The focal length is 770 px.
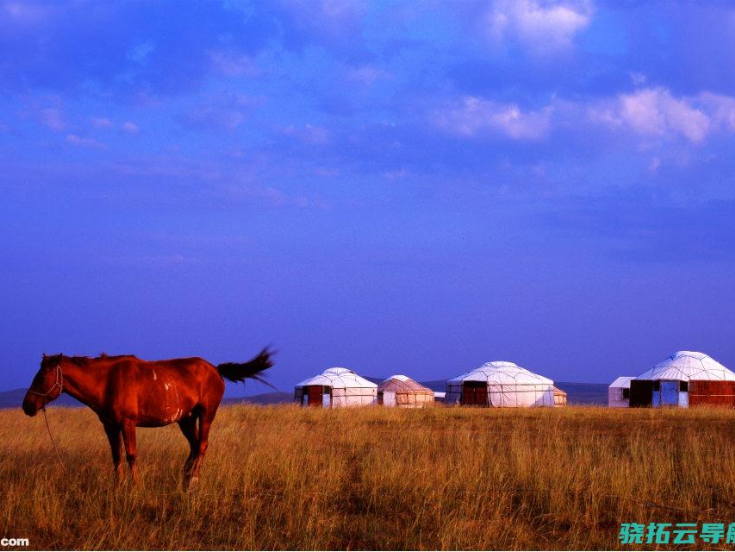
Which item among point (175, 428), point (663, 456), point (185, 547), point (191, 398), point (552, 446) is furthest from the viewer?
point (175, 428)

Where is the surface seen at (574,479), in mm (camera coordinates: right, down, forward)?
(2436, 2394, 9132)

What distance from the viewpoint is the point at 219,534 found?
690 centimetres

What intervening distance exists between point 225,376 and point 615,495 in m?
5.17

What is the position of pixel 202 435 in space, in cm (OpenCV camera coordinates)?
(-202, 196, 949)

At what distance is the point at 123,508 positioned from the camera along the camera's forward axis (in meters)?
7.43

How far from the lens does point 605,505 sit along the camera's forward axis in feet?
26.4

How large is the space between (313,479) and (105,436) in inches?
281

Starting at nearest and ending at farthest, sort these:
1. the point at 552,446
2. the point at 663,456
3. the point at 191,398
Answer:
the point at 191,398 → the point at 663,456 → the point at 552,446

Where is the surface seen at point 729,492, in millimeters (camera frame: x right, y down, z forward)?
(4001, 2389, 8585)

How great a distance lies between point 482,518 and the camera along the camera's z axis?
7182 mm

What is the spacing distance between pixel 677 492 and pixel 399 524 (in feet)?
11.4

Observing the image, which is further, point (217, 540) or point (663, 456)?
point (663, 456)

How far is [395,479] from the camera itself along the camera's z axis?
8.73 metres

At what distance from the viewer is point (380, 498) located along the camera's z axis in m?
8.09

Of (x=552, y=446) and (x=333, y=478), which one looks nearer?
(x=333, y=478)

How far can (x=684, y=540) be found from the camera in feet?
22.3

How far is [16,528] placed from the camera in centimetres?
691

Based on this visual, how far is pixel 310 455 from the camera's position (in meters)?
11.0

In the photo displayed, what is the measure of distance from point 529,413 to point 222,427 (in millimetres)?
14385

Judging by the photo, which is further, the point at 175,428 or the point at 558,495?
the point at 175,428

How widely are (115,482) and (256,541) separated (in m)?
2.61

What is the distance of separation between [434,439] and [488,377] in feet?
110
